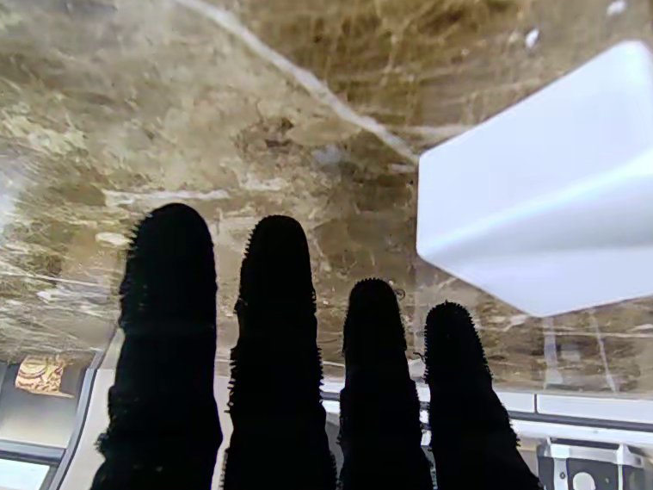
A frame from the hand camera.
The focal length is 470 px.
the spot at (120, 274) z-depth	0.249 metres
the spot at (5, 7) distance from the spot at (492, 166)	0.111 metres
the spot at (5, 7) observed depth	0.111 metres
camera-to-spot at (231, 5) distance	0.099 metres
